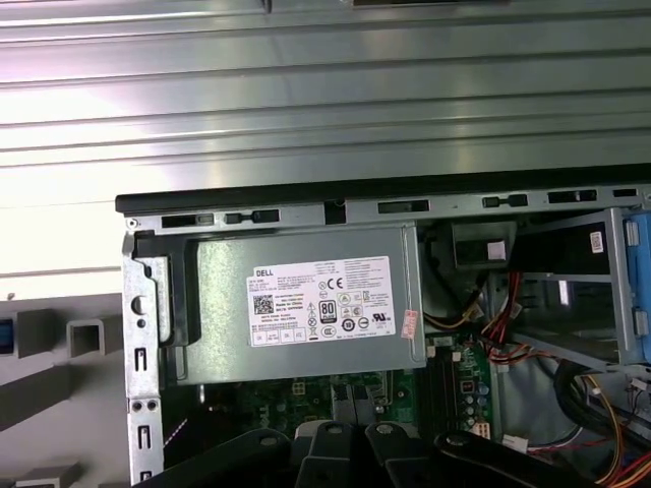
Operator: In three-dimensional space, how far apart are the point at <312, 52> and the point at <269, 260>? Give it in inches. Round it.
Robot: Looks like 10 inches.
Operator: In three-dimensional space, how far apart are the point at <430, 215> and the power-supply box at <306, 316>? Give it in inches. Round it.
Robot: Looks like 3 inches.
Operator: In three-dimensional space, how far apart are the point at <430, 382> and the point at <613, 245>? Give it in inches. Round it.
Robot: Looks like 8 inches.
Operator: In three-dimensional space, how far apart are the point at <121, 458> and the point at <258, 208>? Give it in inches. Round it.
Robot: Looks like 12 inches.
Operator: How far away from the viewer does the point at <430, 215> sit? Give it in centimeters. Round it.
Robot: Estimated at 21 centimeters.
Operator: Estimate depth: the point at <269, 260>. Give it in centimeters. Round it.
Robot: The point at <269, 260> sits about 22 centimeters away.
